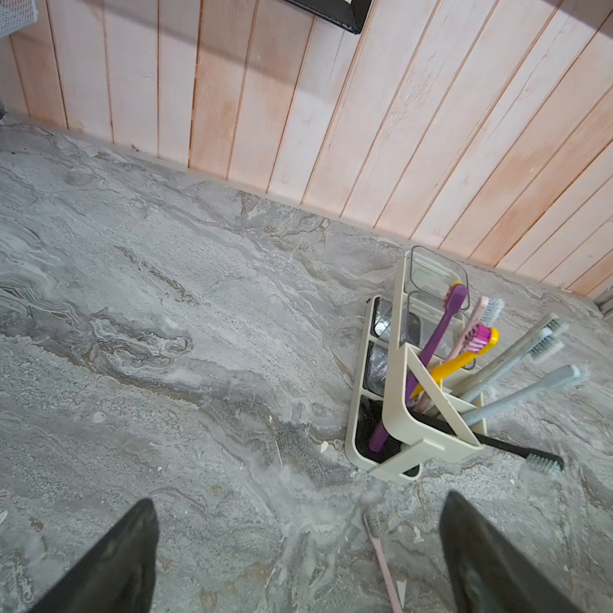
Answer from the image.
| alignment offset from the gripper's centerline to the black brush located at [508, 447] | Right 6.2 inches and down 4.4 inches |
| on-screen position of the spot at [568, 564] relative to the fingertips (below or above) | Below |
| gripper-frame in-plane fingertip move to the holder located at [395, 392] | Right 3.2 inches and down 4.0 inches |
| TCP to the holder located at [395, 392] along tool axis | 6.8 inches |
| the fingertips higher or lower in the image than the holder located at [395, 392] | Lower |
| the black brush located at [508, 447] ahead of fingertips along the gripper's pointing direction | 4.9 inches |
